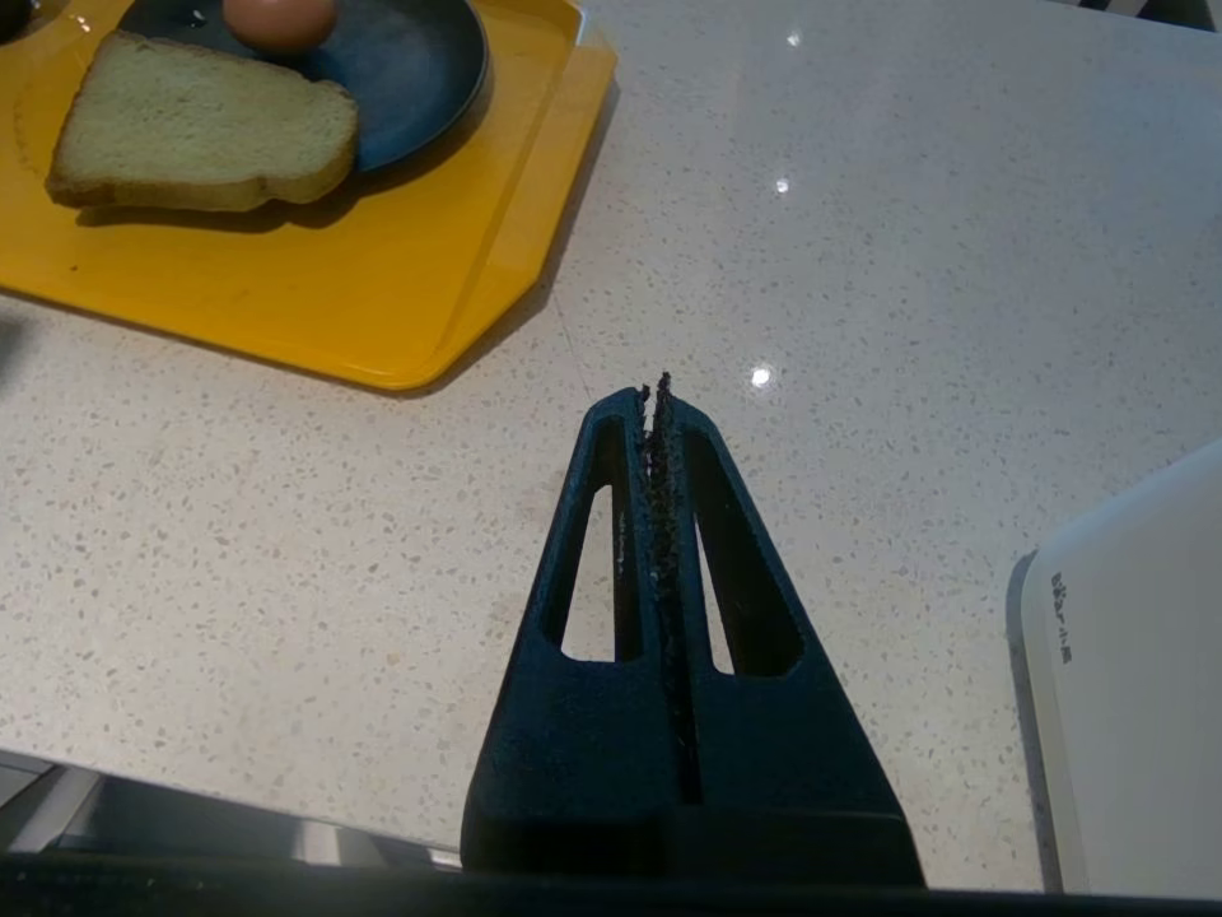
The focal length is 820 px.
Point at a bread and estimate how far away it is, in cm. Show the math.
Pixel: (203, 131)
Edges: (69, 113), (350, 168)
Size in the image = sqrt((350 - 69)**2 + (168 - 113)**2) = 286 px
True size ~ 12.6 cm
Depth = focal length * true size / size in the image = 820 * 12.6 / 286 = 36.1 cm
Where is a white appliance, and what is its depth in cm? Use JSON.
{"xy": [1199, 594], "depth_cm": 24.7}
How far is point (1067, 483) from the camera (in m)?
0.366
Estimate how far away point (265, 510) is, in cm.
32.7
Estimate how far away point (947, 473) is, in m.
0.362
